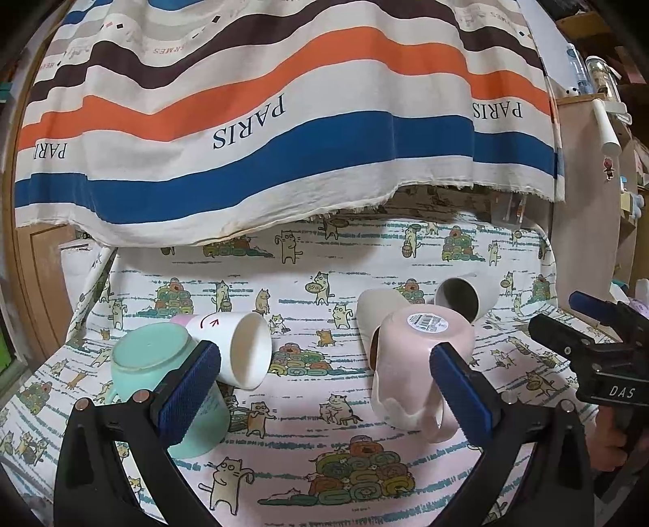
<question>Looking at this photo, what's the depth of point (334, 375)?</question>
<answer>25.4 centimetres.</answer>
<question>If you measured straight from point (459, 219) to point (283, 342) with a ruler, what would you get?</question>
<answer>40.3 centimetres.</answer>
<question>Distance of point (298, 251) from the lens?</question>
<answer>37.2 centimetres.</answer>
